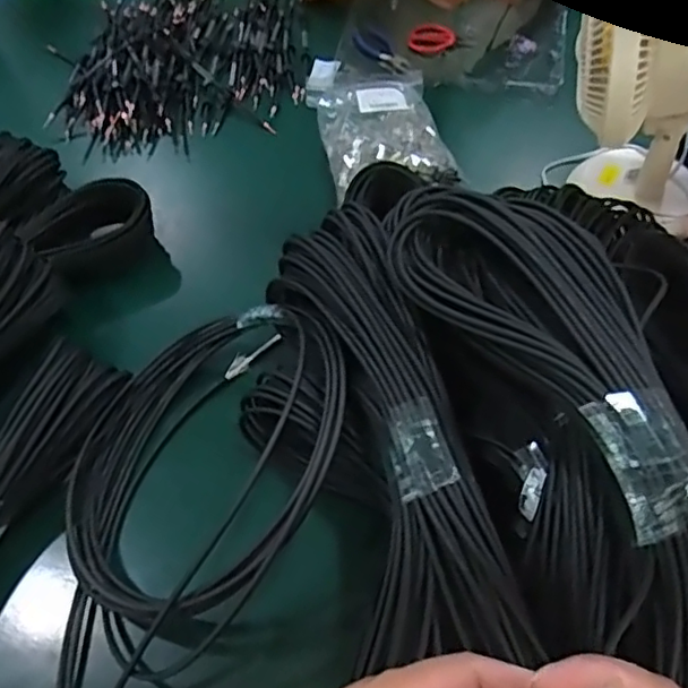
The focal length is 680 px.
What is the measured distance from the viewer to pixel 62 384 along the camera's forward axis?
0.694 m

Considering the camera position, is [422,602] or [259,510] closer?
[422,602]

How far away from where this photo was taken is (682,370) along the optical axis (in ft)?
2.366

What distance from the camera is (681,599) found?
1.447ft

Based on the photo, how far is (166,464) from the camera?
0.750m

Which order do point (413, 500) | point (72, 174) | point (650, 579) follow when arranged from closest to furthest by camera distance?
point (650, 579), point (413, 500), point (72, 174)

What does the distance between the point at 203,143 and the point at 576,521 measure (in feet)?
2.621

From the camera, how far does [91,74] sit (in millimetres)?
1071

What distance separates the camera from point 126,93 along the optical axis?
3.442 ft

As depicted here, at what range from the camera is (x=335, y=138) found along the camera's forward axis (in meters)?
0.961

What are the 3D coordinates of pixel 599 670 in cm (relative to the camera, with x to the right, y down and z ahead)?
(9.0, 11.5, 23.8)

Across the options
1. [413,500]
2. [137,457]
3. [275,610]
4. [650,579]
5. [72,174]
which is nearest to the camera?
[650,579]

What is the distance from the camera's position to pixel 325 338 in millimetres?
645

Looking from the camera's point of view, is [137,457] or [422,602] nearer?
[422,602]

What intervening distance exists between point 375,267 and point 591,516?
0.939ft

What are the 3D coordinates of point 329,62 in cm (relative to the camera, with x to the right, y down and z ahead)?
(-2.3, -46.0, 110.8)

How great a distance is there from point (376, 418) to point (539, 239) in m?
0.201

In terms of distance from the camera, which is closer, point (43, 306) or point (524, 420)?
point (524, 420)

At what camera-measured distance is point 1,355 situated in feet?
2.446

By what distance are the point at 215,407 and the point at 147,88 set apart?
22.45 inches

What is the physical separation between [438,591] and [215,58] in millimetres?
970

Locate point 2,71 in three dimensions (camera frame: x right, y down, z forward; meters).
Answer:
(-0.659, -0.526, 1.307)

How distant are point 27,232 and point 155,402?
0.947 feet
